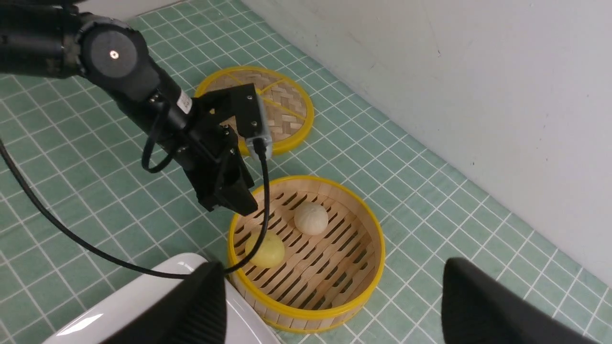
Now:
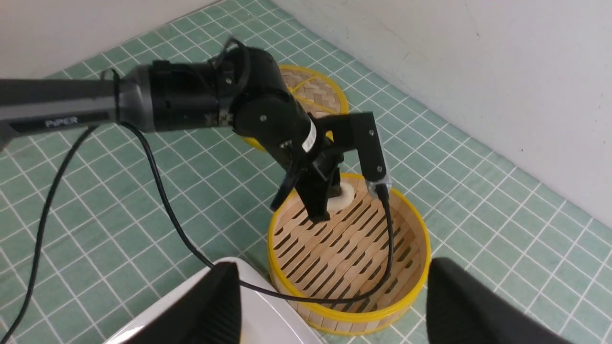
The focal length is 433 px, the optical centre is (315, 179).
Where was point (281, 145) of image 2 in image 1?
moved
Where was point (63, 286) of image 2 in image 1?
[12, 276]
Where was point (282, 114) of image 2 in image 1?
moved
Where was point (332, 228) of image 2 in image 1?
[292, 228]
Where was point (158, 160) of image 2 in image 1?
[118, 153]
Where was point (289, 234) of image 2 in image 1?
[249, 232]
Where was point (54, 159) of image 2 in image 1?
[9, 145]
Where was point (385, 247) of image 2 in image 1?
[342, 249]
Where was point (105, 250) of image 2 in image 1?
[60, 241]
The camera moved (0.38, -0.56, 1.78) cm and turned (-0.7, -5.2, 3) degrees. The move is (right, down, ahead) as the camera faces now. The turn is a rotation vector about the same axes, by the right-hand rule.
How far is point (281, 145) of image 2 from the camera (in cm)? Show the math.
Same point in image 1: it moved, so can't triangulate
Depth by eye ≈ 38.8 cm
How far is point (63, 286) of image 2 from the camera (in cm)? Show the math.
Same point in image 1: (12, 276)
Lens distortion: small
With the camera's turn undone = (12, 276) rotated by (0.7, 5.2, -3) degrees = (73, 279)
Parallax in x = 73 − 63 = 10 px
Pixels from centre = 73 − 315 = -242 px
Depth = (focal length × move right − pixels from centre × move ahead) ÷ parallax = (433 × 0.38 − (-242) × 1.78) ÷ 10 = (164.54 − (-430.76)) ÷ 10 = 595.3 ÷ 10 = 59.5 cm
